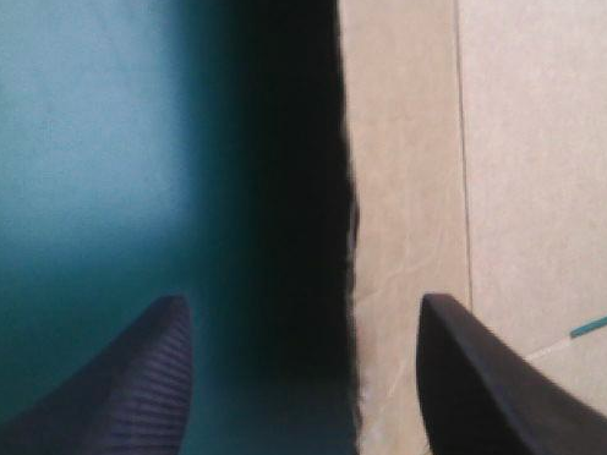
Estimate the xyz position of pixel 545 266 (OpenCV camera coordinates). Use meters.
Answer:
(0.099, 0.016, 0.252)

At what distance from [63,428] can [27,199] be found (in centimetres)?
7.6

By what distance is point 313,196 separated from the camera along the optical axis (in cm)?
17.9

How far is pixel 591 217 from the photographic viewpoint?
26.7 cm

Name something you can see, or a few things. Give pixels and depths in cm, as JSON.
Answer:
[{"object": "box", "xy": [577, 99], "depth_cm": 24.8}]

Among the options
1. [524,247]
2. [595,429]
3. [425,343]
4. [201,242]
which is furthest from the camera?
[524,247]

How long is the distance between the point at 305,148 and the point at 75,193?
0.065 metres

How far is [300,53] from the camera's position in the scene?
0.555 ft

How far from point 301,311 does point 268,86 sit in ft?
0.222

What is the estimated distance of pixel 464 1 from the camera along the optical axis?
203mm

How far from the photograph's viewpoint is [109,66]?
0.142 metres

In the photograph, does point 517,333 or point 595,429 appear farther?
point 517,333

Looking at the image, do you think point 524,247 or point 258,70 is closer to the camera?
point 258,70

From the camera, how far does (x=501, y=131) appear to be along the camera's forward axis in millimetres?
224

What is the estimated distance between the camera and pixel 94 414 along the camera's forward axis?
0.259 ft

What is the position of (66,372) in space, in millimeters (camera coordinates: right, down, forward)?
(-56, 34, 148)

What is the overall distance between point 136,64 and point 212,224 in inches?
1.81

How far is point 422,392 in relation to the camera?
11.8 cm
